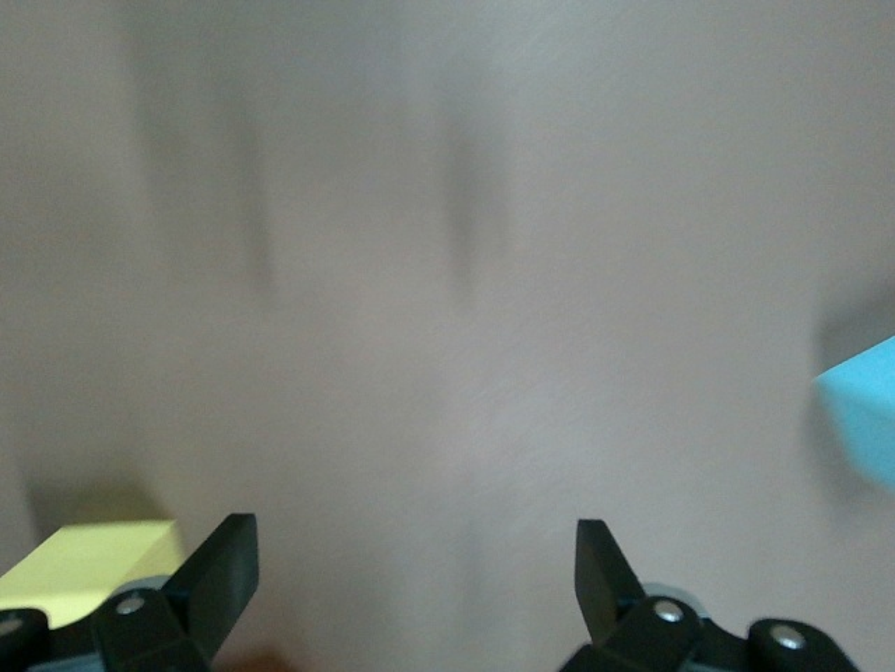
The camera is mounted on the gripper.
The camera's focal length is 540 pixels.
Measured in the wrist cam image, the light blue block seen at (859, 385)'s vertical distance from the end effector's aim line is 34 millimeters up.
In the photo, the yellow block seen at (70, 574) is found to the left of the gripper.
Compared with the jaws, the light blue block seen at (859, 385) is off to the right.
Along where the gripper points, the separation between its tips and the light blue block seen at (859, 385) is 94 millimeters.
